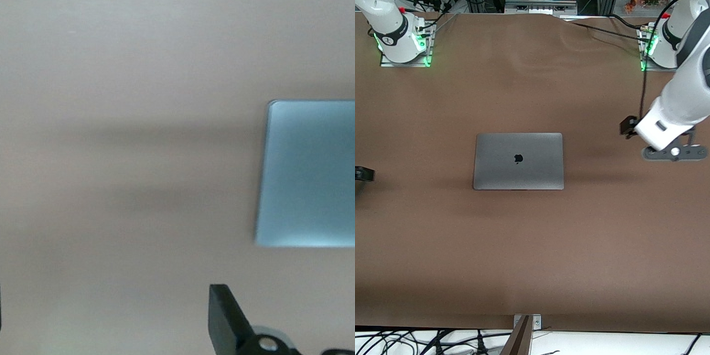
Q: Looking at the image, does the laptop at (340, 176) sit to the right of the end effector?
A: yep
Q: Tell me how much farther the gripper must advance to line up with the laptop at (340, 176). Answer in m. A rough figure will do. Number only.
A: 0.32
